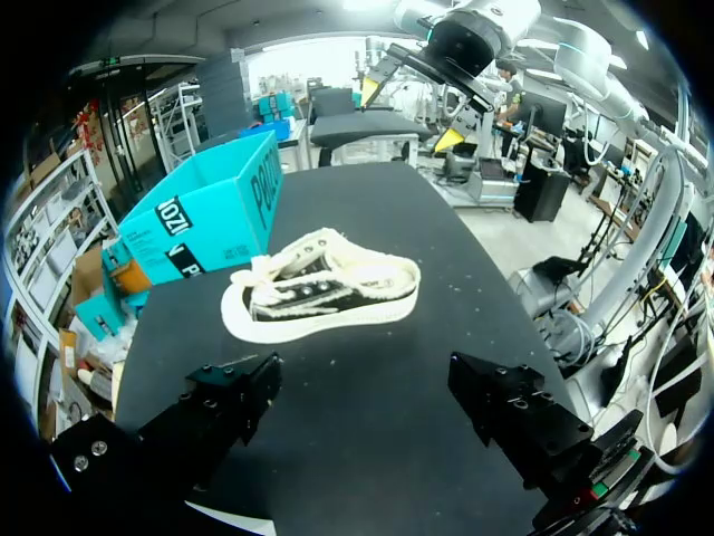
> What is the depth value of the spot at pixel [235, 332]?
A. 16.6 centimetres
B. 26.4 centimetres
B
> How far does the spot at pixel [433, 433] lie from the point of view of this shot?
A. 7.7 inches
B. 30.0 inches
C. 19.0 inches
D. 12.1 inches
A
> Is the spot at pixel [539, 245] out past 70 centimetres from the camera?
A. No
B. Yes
B
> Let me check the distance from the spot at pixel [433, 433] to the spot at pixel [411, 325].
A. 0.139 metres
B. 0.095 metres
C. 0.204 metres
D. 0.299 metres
A
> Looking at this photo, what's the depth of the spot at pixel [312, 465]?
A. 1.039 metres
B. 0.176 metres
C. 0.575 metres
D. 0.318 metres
B
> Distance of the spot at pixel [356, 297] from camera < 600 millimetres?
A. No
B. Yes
B
